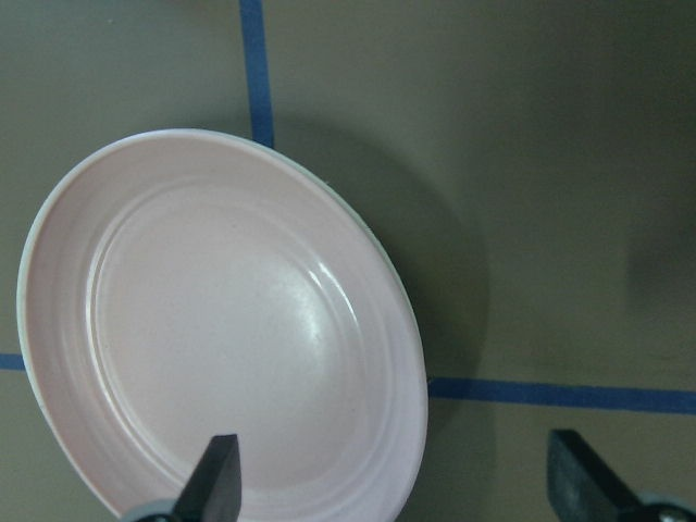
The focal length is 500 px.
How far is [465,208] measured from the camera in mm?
203

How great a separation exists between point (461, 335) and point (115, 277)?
0.547 ft

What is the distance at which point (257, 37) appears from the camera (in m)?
0.211

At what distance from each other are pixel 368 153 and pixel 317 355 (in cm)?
9.2

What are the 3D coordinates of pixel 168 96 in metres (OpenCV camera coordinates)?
(-0.083, -0.075, 0.228)

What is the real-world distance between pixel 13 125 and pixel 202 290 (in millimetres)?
133

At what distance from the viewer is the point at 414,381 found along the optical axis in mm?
200

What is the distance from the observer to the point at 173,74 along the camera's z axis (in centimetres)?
22.5

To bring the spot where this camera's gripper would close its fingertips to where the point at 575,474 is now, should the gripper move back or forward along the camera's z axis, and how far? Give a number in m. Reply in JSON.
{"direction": "back", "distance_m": 0.033}

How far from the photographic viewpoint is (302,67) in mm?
208

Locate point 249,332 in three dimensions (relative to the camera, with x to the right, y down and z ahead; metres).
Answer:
(-0.047, 0.032, 0.236)

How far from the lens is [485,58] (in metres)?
0.189

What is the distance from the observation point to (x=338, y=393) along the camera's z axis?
0.229m

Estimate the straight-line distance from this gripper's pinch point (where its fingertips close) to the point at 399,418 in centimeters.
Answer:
4.9

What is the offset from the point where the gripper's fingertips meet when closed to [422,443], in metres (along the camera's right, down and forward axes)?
(0.015, 0.012, 0.034)

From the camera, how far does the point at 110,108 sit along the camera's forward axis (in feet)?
0.780

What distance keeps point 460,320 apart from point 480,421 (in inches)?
1.85

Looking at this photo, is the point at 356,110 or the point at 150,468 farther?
the point at 150,468

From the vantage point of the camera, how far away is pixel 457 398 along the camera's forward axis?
221 mm

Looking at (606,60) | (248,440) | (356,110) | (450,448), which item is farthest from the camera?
(248,440)

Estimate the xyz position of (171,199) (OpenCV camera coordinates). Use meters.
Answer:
(-0.080, -0.028, 0.224)

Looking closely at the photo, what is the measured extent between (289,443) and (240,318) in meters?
0.065

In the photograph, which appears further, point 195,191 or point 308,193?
point 195,191

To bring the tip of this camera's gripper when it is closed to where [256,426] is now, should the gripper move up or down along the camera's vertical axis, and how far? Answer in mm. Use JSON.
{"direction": "down", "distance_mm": 22}

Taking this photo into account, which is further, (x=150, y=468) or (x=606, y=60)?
(x=150, y=468)

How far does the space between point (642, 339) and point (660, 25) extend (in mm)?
114

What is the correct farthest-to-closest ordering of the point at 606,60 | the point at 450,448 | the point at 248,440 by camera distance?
the point at 248,440, the point at 450,448, the point at 606,60
